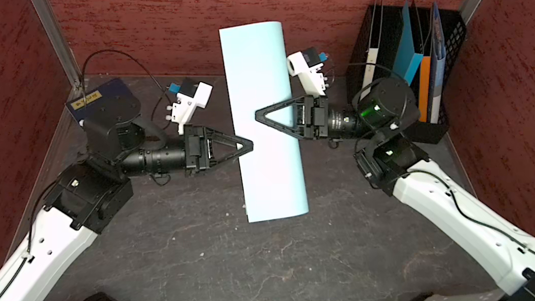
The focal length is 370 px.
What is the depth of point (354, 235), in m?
0.898
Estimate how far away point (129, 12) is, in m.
1.072
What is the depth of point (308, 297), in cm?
81.0
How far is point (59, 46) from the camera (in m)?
1.124
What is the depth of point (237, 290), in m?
0.817
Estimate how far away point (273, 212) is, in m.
0.550
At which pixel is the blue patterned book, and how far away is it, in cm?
(437, 48), 92.4 cm
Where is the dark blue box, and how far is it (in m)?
(111, 104), 0.468 m
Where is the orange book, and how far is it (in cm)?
(426, 61), 88.5 cm
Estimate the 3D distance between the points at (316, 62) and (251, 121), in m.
0.141
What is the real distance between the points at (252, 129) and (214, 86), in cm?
9.0
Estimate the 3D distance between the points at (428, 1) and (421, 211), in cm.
74.6
